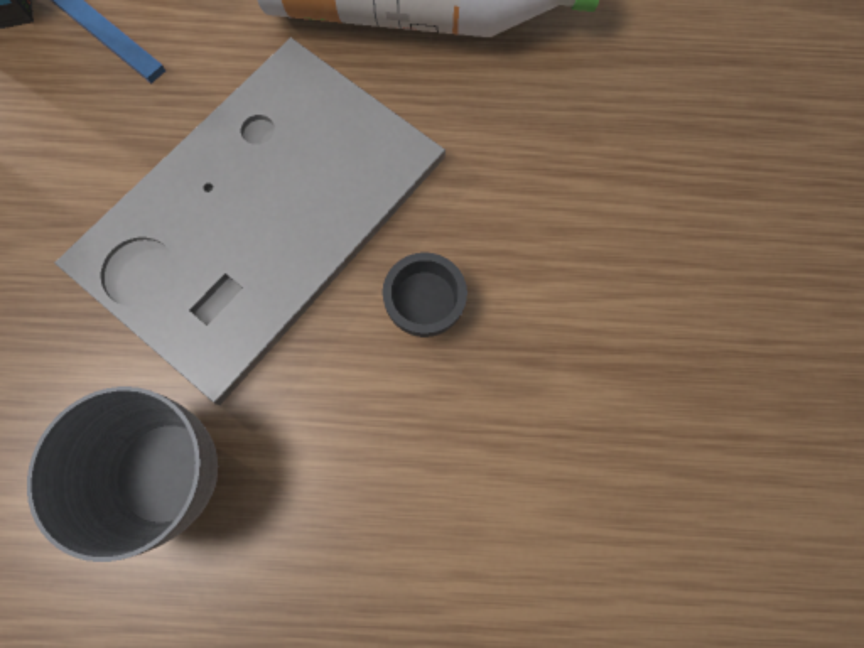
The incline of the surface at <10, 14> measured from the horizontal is 90 deg.
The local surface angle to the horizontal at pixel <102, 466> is 70 deg.
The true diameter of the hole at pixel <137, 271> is 4 cm.
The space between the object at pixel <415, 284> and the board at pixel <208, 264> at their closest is 3 cm.
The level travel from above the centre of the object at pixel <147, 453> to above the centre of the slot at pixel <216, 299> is 10 cm.
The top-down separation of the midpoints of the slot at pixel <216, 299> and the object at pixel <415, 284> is 12 cm.
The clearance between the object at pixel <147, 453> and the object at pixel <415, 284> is 11 cm.
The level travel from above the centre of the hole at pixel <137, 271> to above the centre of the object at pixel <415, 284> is 16 cm.
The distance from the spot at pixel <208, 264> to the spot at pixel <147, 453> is 11 cm.
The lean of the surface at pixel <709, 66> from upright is 90 deg.
